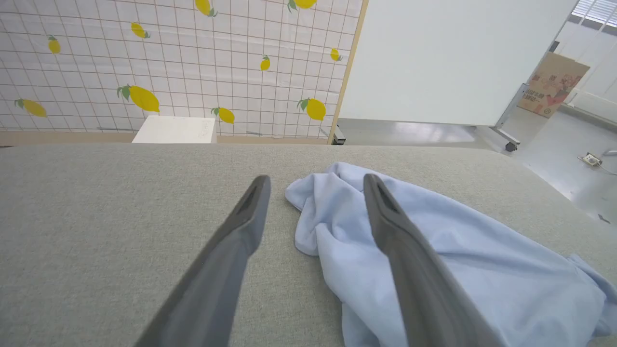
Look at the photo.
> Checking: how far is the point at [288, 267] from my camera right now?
Somewhere near 23.2 cm.
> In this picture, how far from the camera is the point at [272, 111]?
The depth is 88.5 cm.
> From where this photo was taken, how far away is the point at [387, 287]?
I'd say 18.3 cm.
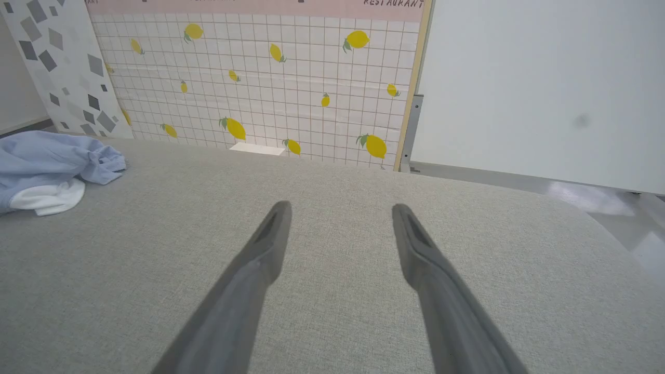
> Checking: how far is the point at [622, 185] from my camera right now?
Somewhere near 103.9 cm.
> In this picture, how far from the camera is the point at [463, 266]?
The depth is 29.8 cm.
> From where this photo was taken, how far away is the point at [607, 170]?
I'd say 102.4 cm.
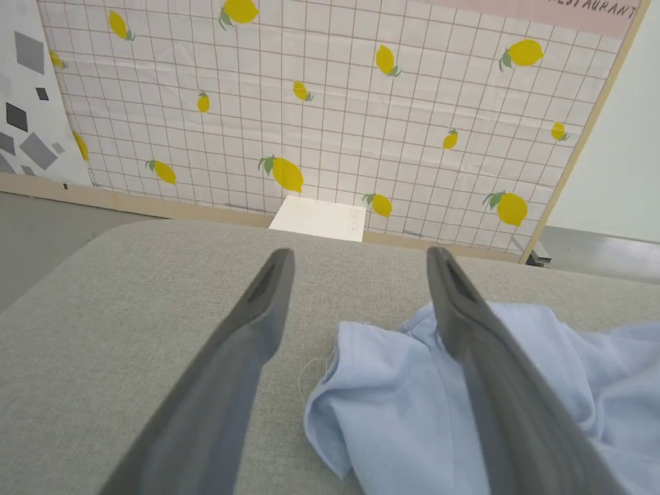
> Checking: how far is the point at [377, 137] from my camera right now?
Somewhere near 78.0 cm.
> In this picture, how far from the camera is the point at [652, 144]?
The depth is 85.9 cm.
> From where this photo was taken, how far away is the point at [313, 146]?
I'd say 81.4 cm.
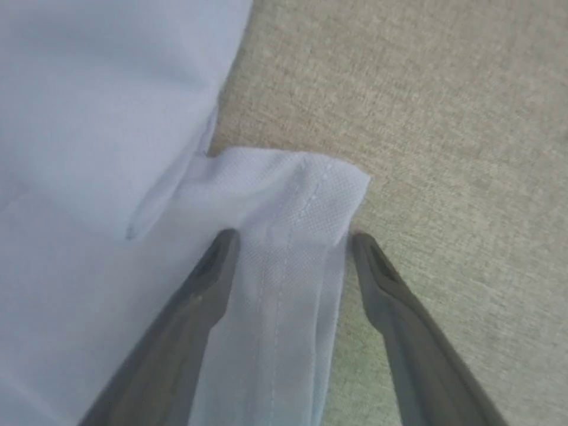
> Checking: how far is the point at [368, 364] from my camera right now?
Somewhere near 10.0 cm.
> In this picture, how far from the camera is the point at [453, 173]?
The depth is 9.8 cm.
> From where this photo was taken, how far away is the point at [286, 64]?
I'd say 9.2 cm.
